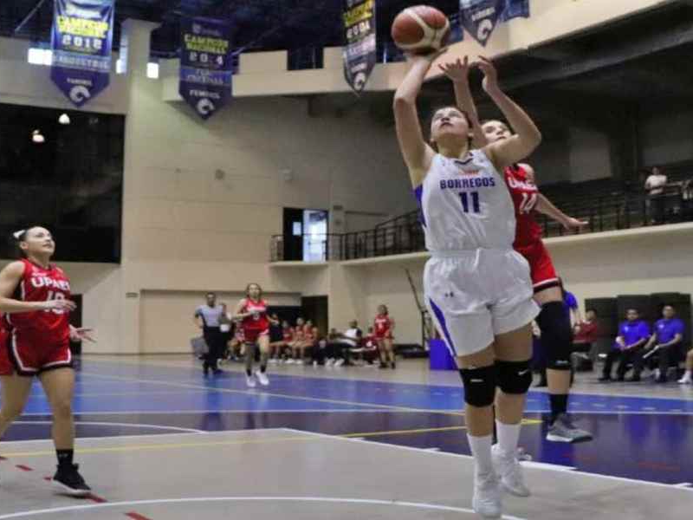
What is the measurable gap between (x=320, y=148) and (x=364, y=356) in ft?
37.2

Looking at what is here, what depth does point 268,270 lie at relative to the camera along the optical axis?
31.8 m

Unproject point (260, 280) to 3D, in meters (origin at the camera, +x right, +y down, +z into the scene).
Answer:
(-3.18, 0.75, 31.43)

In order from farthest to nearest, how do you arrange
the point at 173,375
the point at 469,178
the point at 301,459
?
1. the point at 173,375
2. the point at 301,459
3. the point at 469,178

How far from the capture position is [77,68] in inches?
951

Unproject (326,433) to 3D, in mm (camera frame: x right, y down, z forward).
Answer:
(-179, 1527, 7502)

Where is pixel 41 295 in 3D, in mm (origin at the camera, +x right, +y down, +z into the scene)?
(-1857, 219, 5167)

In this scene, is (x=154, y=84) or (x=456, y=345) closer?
(x=456, y=345)

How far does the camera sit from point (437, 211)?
4045 millimetres

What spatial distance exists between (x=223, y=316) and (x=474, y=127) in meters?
14.3

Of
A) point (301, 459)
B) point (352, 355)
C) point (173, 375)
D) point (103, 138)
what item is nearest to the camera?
point (301, 459)

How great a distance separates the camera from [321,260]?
31.8 meters

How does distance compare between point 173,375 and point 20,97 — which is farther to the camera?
point 20,97

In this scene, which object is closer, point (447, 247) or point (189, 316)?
point (447, 247)

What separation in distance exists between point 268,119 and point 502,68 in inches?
390

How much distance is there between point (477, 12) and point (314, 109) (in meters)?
13.0

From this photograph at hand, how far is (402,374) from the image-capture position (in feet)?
59.3

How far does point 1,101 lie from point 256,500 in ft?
84.2

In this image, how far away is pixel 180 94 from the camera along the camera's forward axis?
25811 millimetres

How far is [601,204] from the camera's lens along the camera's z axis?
23171 mm

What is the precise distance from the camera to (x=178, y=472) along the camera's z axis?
211 inches

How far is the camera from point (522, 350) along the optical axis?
421cm

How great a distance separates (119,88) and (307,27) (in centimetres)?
853
